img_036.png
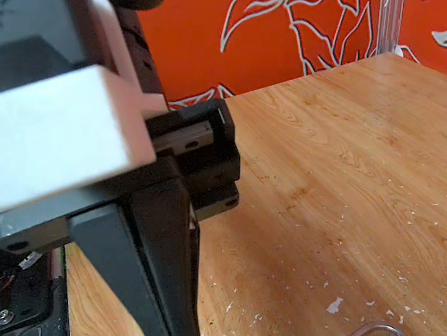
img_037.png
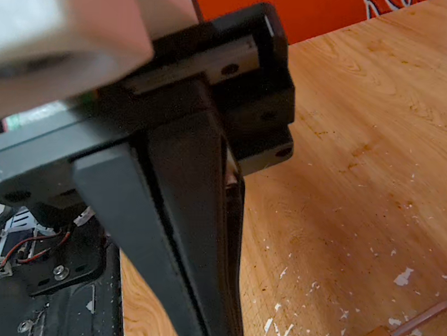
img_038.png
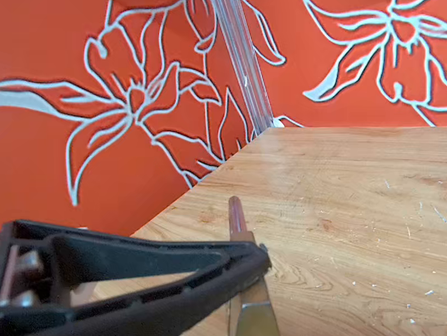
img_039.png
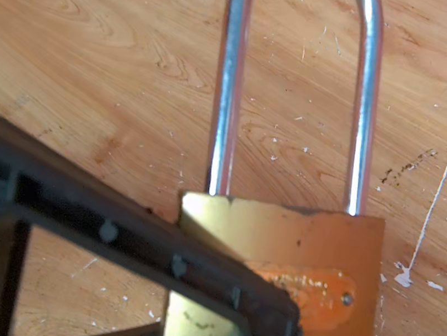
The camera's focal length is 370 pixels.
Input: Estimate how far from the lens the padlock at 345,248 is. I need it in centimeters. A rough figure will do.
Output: Looks like 9 centimeters.
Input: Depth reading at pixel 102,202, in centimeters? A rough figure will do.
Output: 7 centimeters, roughly.
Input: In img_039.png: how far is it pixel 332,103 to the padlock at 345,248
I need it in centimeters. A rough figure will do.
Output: They're about 26 centimeters apart.
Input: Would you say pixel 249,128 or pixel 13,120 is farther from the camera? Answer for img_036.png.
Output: Pixel 249,128.
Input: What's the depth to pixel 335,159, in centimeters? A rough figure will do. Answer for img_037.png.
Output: Looks like 42 centimeters.
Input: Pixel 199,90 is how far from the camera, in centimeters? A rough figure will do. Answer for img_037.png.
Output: Around 11 centimeters.
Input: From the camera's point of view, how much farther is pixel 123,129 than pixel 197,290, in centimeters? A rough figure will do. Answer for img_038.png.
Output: Pixel 123,129 sits 53 centimeters further back.
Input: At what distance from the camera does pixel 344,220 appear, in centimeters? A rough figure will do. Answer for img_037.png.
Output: 34 centimeters from the camera.
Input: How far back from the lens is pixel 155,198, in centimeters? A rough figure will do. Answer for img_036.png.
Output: That's 15 centimeters.
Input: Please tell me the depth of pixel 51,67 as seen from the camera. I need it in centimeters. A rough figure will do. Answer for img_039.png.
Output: Estimated at 38 centimeters.
